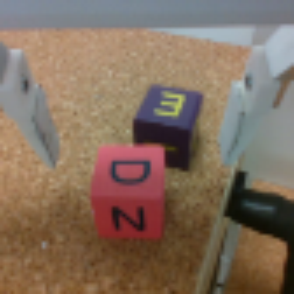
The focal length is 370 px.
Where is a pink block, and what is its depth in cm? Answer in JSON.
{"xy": [127, 194], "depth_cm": 17.1}
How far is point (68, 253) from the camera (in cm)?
18.9
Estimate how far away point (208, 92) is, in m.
0.284
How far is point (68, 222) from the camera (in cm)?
20.2
